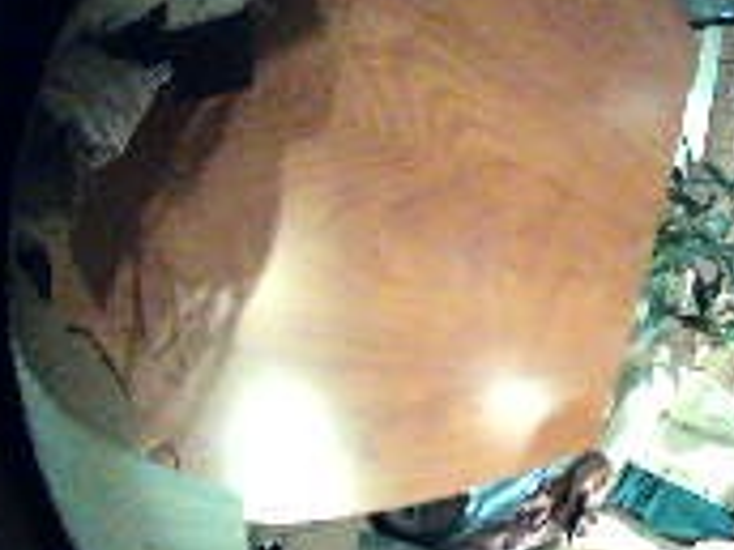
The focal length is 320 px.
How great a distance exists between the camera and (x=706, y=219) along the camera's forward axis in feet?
1.355

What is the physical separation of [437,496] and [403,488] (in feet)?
0.119

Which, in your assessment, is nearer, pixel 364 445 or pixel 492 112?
pixel 492 112

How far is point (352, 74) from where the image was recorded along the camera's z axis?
6.70 inches

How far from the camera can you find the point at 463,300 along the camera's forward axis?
0.705 ft

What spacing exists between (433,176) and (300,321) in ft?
0.359

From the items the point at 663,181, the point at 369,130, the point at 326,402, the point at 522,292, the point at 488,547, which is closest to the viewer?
the point at 369,130

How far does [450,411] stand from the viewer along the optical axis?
229mm

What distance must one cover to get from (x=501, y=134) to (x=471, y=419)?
213 millimetres

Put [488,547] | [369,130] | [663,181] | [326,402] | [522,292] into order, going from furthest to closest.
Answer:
[488,547] → [663,181] → [522,292] → [326,402] → [369,130]

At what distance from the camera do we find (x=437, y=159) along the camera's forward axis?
0.626 ft

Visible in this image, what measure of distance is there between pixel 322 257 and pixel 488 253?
106 millimetres

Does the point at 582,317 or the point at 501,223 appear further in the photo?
the point at 582,317

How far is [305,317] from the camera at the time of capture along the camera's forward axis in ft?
0.629

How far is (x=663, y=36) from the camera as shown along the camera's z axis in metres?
0.205

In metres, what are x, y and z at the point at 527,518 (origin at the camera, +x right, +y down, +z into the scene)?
(0.196, 0.402, 0.411)

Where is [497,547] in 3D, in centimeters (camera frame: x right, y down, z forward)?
(13.1, 42.6, 39.5)

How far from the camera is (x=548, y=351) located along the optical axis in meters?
0.246

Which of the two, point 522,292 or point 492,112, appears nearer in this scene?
point 492,112

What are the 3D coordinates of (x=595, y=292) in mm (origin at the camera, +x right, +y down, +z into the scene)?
(206, 18, 249)

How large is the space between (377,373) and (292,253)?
3.34 inches

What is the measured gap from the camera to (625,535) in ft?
1.509

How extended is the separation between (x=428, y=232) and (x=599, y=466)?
56.5cm
